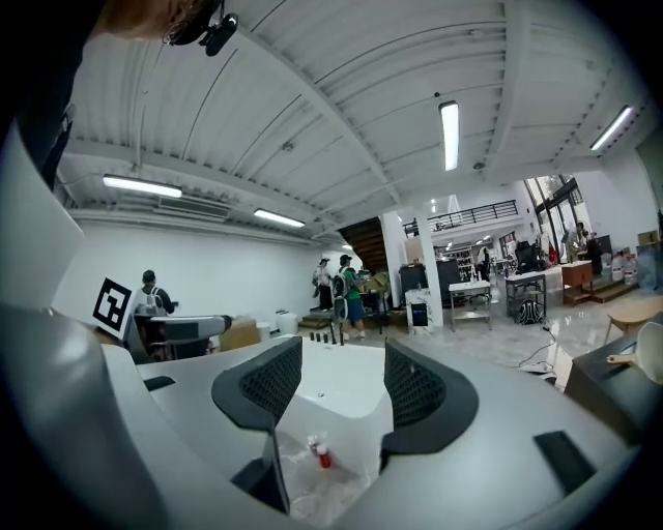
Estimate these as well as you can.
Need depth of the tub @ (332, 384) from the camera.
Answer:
1.29 meters
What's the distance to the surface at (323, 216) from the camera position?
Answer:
3.60 meters
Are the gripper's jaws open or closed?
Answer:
The jaws are open, with a gap between them.
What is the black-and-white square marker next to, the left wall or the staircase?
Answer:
The left wall
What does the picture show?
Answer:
A fisheye view past a gripper's two dark jaws into a large white workshop-like room with several people, tables and equipment.
